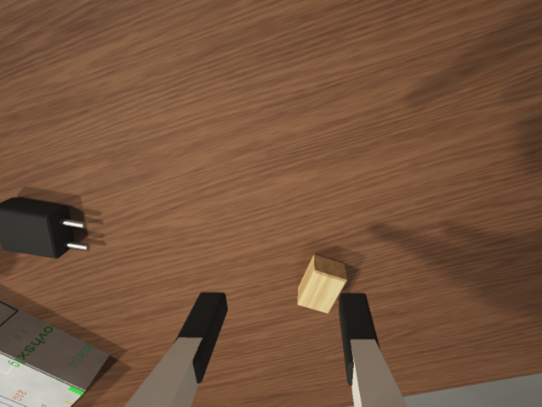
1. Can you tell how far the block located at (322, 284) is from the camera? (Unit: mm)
207
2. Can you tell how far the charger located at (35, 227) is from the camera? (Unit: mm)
215
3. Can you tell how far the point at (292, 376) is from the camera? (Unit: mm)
289
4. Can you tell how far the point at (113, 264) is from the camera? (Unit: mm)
248
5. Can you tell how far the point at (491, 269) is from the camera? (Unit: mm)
210
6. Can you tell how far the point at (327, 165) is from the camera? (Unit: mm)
191
